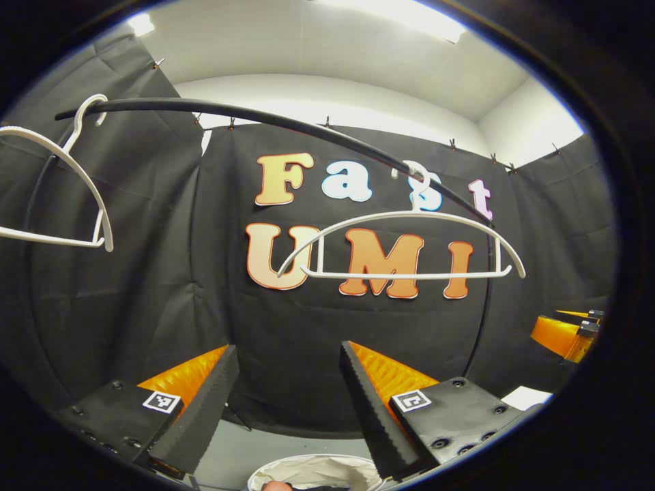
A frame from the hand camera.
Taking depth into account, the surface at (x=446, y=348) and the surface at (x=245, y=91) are 238.9 centimeters apart.
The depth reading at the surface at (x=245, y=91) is 131.1 centimeters.
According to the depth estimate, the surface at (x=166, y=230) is 73.6 centimeters from the camera.
